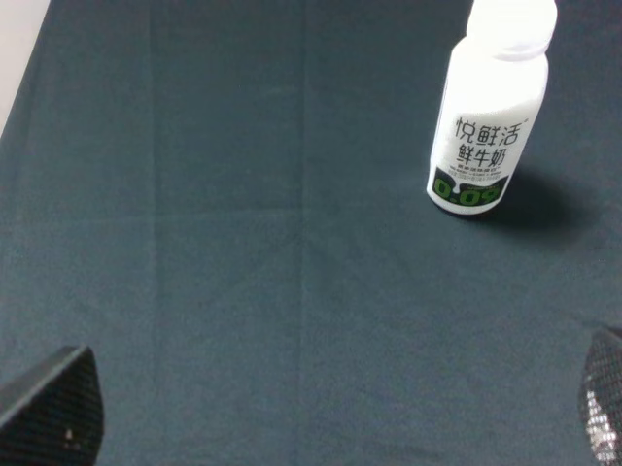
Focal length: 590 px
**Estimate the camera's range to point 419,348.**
about 34.0 cm

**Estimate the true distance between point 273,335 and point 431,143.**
about 17.9 cm

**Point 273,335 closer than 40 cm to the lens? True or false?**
true

